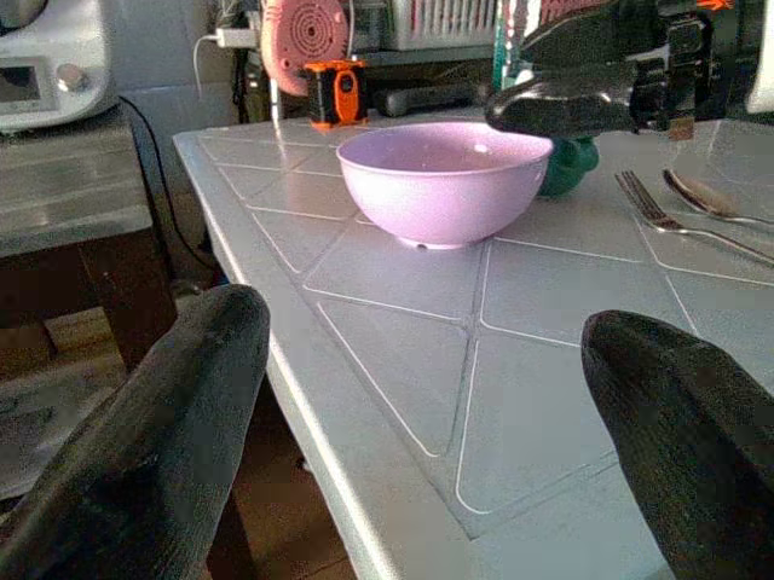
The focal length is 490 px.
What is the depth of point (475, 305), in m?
0.269
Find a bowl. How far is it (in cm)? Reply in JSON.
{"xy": [442, 186], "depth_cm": 26.9}
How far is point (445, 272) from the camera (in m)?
0.302
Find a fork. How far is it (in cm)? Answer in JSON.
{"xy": [627, 180], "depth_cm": 43.5}
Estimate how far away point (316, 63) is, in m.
0.665
